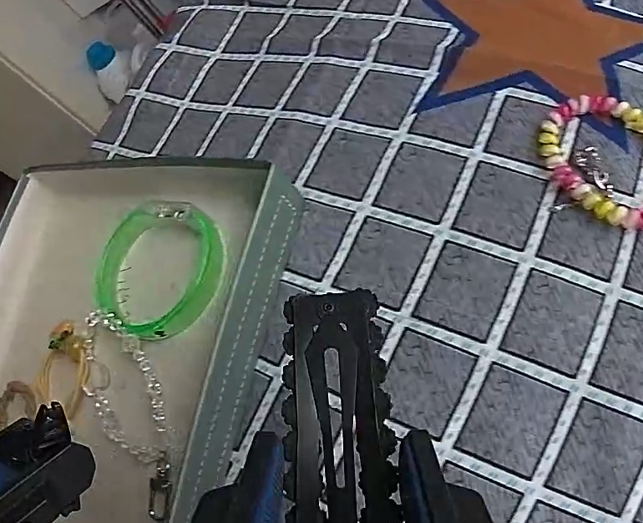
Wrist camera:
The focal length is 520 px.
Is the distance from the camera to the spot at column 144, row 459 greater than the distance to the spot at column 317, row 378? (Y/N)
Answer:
Y.
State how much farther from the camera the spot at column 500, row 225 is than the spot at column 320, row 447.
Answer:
Looks like 9.2 centimetres.
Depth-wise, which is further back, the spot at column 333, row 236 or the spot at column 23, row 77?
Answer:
It would be the spot at column 23, row 77.
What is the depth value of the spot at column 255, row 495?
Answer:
The camera is 9.0 centimetres from the spot at column 255, row 495.
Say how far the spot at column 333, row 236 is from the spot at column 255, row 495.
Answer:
16.4 centimetres
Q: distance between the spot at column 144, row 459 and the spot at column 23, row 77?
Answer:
~88.6 centimetres
